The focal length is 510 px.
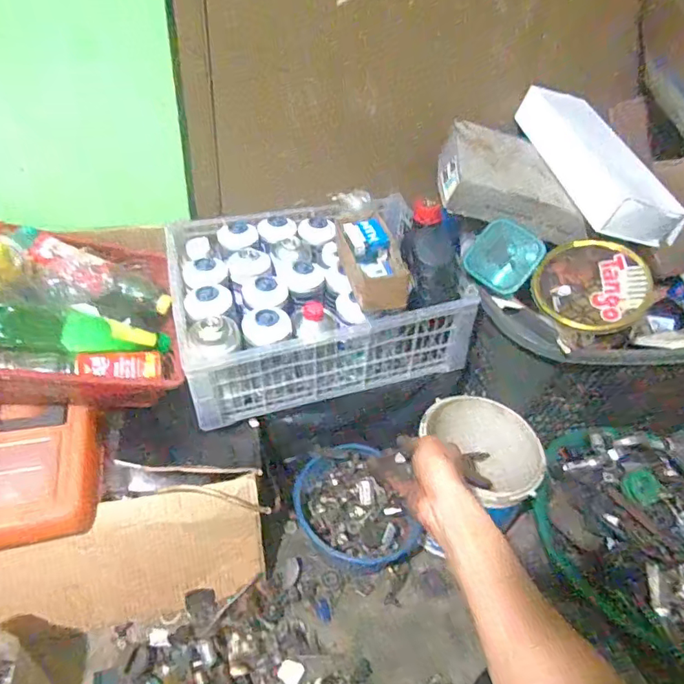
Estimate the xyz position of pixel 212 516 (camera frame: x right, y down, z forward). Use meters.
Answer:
(-0.177, 0.238, 0.694)

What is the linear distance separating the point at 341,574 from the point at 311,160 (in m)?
0.68

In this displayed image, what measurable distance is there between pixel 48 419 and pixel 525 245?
68.6 centimetres

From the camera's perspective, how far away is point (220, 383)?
0.68 m

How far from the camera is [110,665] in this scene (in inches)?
26.00

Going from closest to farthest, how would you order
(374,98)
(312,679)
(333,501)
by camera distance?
1. (312,679)
2. (333,501)
3. (374,98)

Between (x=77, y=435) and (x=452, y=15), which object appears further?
(x=452, y=15)

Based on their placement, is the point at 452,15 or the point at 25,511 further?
the point at 452,15

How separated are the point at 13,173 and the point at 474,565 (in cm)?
82.1

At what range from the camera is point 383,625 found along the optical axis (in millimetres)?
735

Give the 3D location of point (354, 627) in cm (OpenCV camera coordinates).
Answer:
(1.8, 40.7, 72.4)

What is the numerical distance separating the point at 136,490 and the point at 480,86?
84.2cm

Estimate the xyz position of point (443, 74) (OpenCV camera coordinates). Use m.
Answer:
(0.173, -0.455, 0.864)

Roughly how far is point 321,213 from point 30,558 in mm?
657

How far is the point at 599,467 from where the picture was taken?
0.75m

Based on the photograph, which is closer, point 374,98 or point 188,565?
point 188,565

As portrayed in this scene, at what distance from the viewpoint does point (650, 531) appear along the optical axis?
67.8cm

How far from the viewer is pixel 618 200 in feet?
2.26

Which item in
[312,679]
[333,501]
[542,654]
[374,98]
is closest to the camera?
[542,654]

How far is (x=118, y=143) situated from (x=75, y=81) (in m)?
0.10

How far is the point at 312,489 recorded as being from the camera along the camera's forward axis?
80.4cm

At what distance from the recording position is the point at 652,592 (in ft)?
2.09

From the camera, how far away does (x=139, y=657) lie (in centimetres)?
66.1
